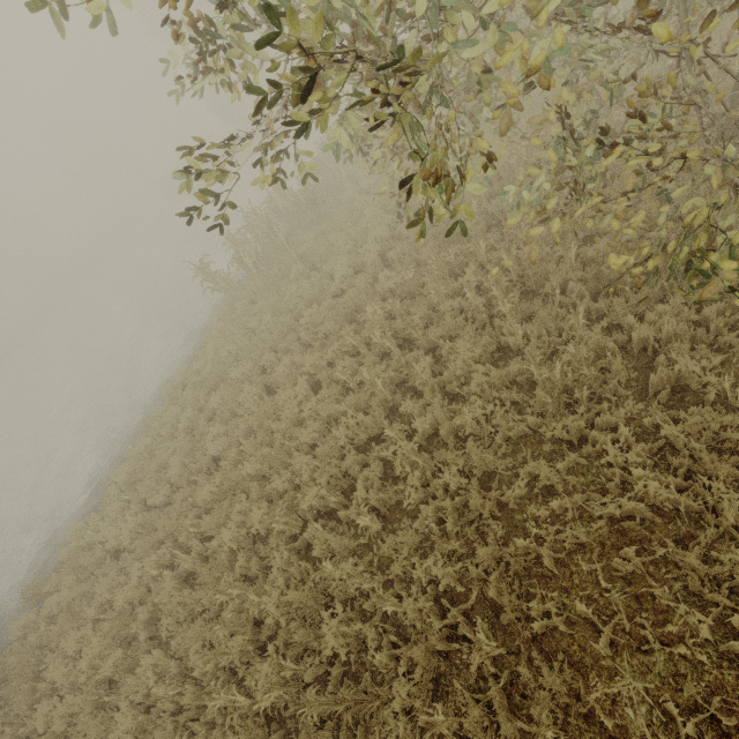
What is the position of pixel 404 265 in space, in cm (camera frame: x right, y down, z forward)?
(84, -251, 886)

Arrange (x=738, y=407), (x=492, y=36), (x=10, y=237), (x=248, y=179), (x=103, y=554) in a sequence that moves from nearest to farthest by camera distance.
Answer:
(x=492, y=36)
(x=738, y=407)
(x=103, y=554)
(x=248, y=179)
(x=10, y=237)

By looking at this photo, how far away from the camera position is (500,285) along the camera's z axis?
6.53 m

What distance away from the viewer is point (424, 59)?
102 inches

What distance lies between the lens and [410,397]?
699cm

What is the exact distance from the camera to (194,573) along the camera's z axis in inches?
290

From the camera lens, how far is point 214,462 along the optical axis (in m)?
9.12

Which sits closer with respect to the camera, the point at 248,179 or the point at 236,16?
the point at 236,16

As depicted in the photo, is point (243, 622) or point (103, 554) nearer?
point (243, 622)

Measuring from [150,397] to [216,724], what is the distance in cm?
1080

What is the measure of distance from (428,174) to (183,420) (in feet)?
32.0

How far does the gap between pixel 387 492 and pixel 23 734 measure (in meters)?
8.61

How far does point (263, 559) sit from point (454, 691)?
149 inches

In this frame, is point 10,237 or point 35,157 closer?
point 10,237

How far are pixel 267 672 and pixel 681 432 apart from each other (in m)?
5.94

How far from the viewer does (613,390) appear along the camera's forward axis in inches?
202

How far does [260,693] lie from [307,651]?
0.68m

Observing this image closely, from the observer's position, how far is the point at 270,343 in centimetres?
980

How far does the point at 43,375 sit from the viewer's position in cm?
2633

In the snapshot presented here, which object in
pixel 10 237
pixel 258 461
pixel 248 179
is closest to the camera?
pixel 258 461

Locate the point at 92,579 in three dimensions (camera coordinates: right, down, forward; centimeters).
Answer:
(-639, 484, 854)
